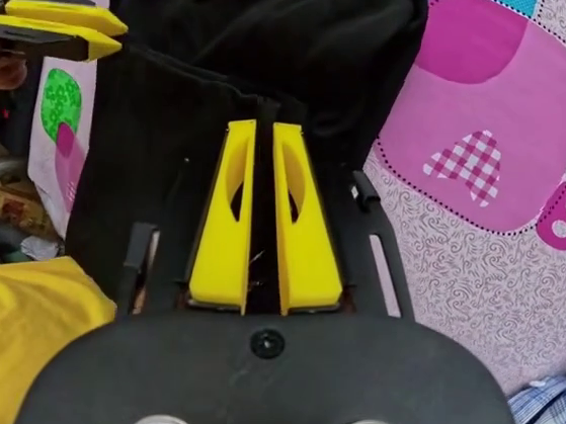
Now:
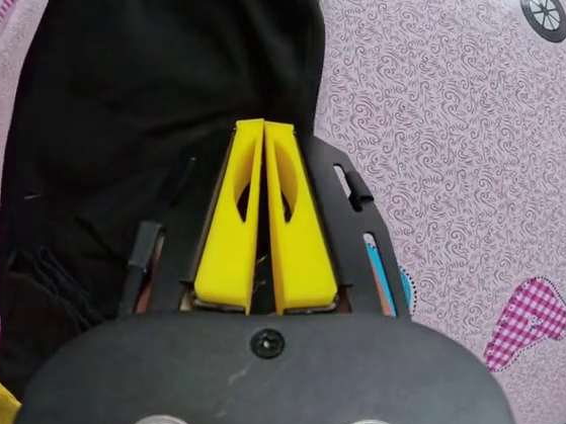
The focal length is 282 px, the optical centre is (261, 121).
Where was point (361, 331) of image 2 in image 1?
on the gripper
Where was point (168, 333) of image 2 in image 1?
on the gripper
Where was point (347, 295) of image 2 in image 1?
on the gripper
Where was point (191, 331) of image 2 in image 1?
on the gripper
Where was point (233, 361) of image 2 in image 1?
on the gripper
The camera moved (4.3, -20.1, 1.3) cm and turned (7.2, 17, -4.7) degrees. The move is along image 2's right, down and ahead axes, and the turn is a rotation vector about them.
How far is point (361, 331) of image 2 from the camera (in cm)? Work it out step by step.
Same point in image 1: it moves with the camera, so can't triangulate
Depth ≈ 4.5 cm
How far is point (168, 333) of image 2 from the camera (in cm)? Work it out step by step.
Same point in image 1: it moves with the camera, so can't triangulate
Depth ≈ 4.4 cm
